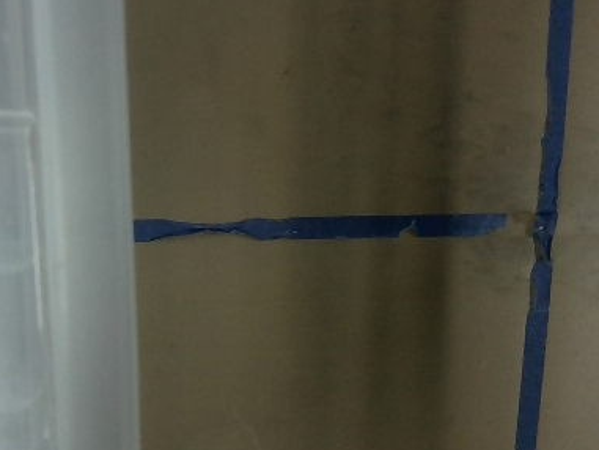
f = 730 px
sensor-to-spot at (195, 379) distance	32.5 centimetres
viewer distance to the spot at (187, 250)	31.2 centimetres
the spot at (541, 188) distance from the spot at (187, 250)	15.6 centimetres
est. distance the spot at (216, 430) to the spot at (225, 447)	1.0 centimetres
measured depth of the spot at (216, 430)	33.1 centimetres
